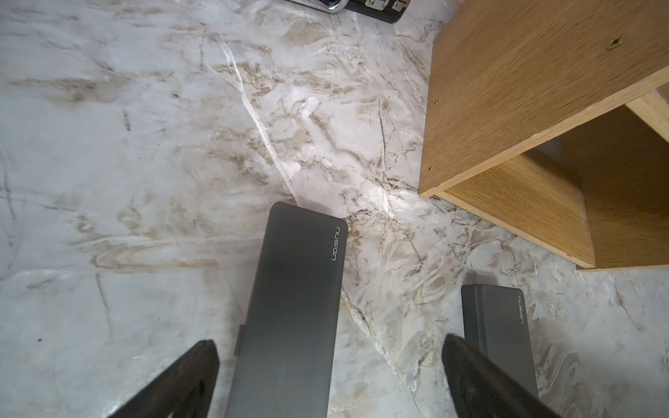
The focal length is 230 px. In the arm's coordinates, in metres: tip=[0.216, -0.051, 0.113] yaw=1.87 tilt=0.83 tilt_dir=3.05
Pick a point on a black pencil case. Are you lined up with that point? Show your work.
Black pencil case: pixel (293, 307)
Spot straight below the gripper: (286, 325)
Gap right in the picture ≈ 0.004 m
Gap up in the picture ≈ 0.011 m
Picture right, in the arm's axes = (cos(yaw), sin(yaw)) = (cos(1.87), sin(1.87)) = (-0.295, 0.956)
Picture up, in the arm's axes = (-sin(yaw), cos(yaw)) = (-0.956, -0.295)
Move = gap right × picture right + gap up × picture up = 0.004 × (-0.295, 0.956) + 0.011 × (-0.956, -0.295) = (-0.012, 0.001) m
Goal = tip + move = (0.216, -0.051) + (-0.012, 0.001) = (0.204, -0.050) m
Length of the move = √((-0.012)² + 0.001²) = 0.012 m
Lined up (within 0.02 m)? 0.012 < 0.02, so yes
